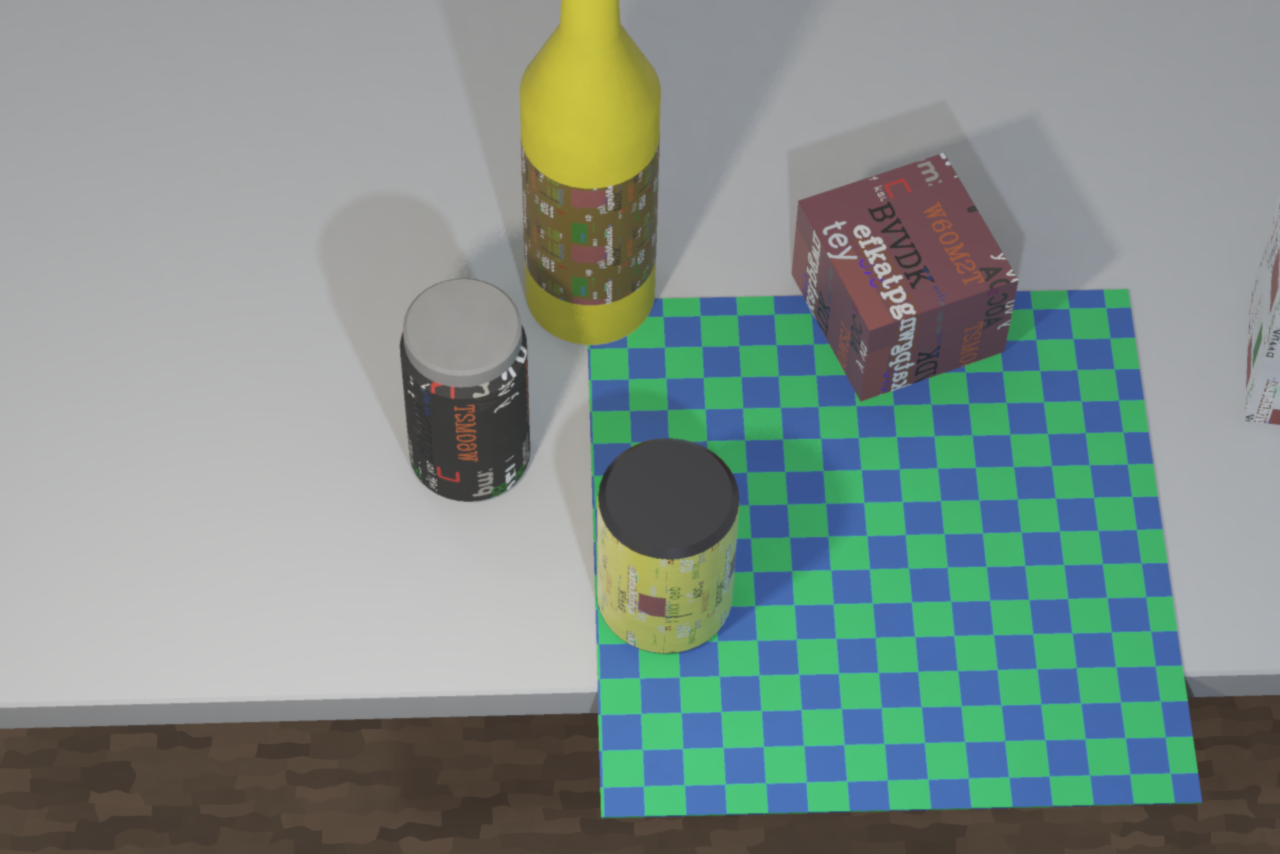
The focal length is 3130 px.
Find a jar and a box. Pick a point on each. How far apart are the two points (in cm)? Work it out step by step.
Jar: pixel (466, 389), depth ≈ 166.3 cm
Box: pixel (903, 276), depth ≈ 175.4 cm
Gap in the image plane ≈ 24.8 cm
Depth gap = 175.4 - 166.3 = 9.1 cm
Total distance = √(gap in the image plane² + depth gap²) = √(24.8² + 9.1²) = 26.4 cm
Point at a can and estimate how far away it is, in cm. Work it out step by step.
Location: (666, 544)
Edge pixels: (598, 544), (735, 547)
Apparent size = √((735 - 598)² + (547 - 544)²) = 137 px
True size ≈ 7.2 cm
Depth = focal length × true size / apparent size = 3130 × 7.2 / 137 = 164.5 cm
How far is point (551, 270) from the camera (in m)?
1.764
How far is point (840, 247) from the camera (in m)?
1.764
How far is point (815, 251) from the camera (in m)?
1.783
